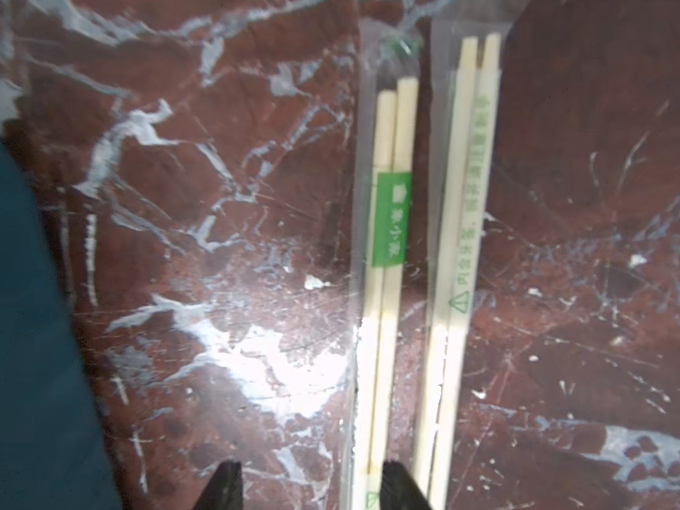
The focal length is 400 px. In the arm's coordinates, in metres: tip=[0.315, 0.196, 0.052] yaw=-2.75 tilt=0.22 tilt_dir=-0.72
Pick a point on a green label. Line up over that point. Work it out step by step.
Green label: at (395, 184)
Where the gripper would land: (325, 364)
Offset right in the picture ≈ 0.020 m
Offset up in the picture ≈ 0.060 m
Picture right, in the arm's axes = (cos(yaw), sin(yaw)) = (cos(-2.75), sin(-2.75)) = (-0.924, -0.382)
Picture up, in the arm's axes = (-sin(yaw), cos(yaw)) = (0.382, -0.924)
Move = offset right * picture right + offset up * picture up = 0.020 * (-0.924, -0.382) + 0.060 * (0.382, -0.924) = (0.004, -0.063) m
New position = tip + move = (0.315, 0.196) + (0.004, -0.063) = (0.319, 0.133) m
Length of the move = sqrt(0.004^2 + (-0.063)^2) = 0.063 m
Lined up already (within 0.02 m)? 0.063 >= 0.02, so no
